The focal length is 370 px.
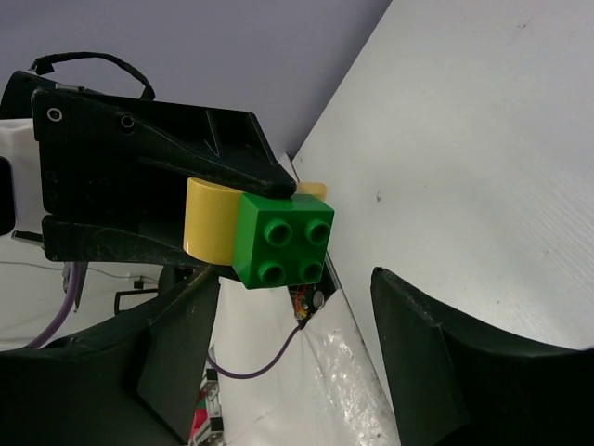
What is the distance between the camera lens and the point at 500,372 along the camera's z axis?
0.173 ft

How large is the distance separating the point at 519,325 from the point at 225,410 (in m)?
0.69

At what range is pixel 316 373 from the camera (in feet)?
1.93

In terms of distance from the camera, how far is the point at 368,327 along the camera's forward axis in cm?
51.3

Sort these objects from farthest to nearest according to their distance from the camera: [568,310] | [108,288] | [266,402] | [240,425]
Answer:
[108,288]
[240,425]
[266,402]
[568,310]

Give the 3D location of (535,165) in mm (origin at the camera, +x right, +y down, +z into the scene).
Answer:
(247, -57, 370)

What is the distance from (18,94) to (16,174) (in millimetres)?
72

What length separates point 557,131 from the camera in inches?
14.11

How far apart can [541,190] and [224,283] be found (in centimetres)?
80.3

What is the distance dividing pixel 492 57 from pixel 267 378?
641 mm

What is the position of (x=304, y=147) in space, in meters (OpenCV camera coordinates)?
(0.024, -0.159, 0.786)

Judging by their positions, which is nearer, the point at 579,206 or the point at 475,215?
the point at 579,206

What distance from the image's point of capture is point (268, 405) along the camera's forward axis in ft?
2.24

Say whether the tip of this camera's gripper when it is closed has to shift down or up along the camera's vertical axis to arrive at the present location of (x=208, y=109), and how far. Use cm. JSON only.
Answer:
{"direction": "up", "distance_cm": 7.6}

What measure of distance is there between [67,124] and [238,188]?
0.09 m

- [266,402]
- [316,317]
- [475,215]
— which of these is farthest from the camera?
[266,402]

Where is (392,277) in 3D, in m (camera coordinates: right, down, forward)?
(0.034, 0.019, 0.125)

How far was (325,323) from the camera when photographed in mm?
593

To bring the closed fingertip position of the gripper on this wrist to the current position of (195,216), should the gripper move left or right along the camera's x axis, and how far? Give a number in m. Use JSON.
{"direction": "left", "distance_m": 0.038}

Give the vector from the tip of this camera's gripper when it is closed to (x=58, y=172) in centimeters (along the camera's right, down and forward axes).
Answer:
(-11.2, -4.4, 2.4)

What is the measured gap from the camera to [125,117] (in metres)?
0.16

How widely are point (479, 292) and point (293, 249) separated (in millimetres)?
333

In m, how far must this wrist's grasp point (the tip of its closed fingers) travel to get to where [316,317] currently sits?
0.49

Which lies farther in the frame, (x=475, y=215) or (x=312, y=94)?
(x=312, y=94)

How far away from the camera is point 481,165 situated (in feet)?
1.38

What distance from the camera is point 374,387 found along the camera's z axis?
48.1 cm
